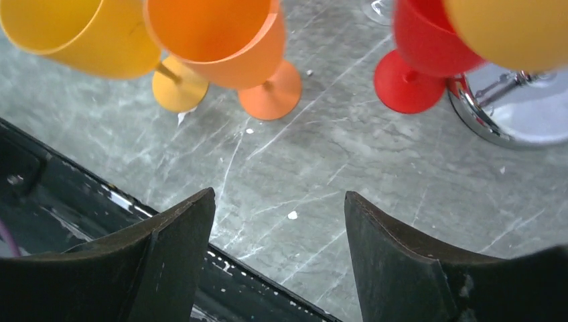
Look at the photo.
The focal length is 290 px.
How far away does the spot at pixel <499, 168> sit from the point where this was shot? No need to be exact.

Looking through the camera, the spot at pixel <499, 168> is about 29 cm away.

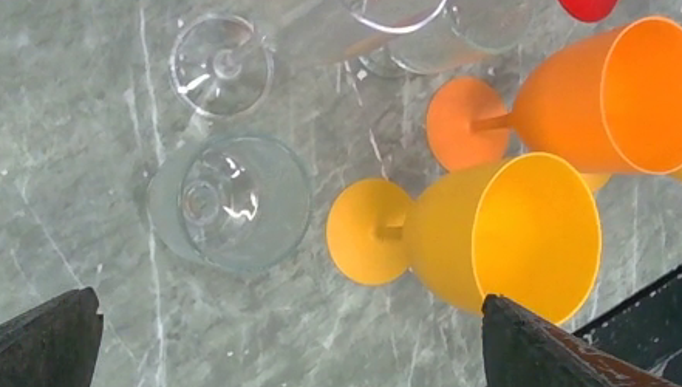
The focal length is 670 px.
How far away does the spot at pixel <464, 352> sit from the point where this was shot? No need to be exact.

Looking through the camera, the spot at pixel <464, 352> is about 51 cm away.

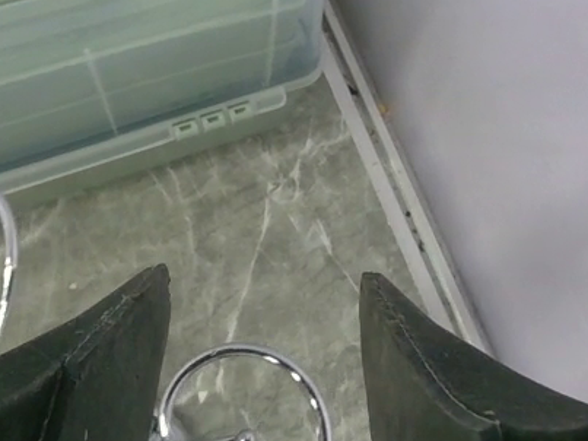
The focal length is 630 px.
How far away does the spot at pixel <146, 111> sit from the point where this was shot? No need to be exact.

Looking through the camera, the spot at pixel <146, 111> is about 41 cm away.

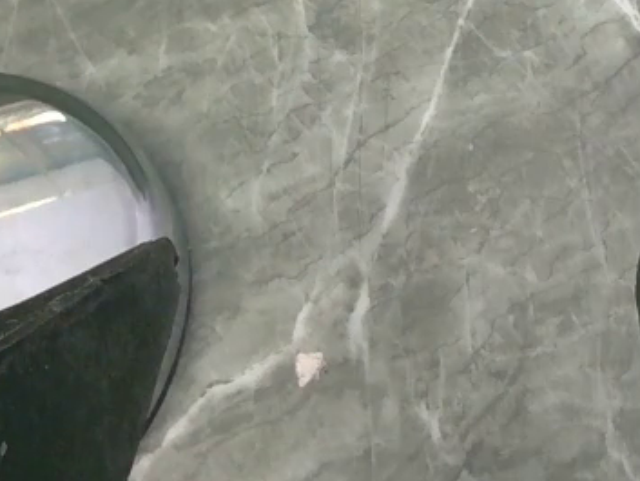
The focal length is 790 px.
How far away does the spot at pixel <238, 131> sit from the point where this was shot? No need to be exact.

Looking through the camera, the spot at pixel <238, 131> is about 25 cm away.

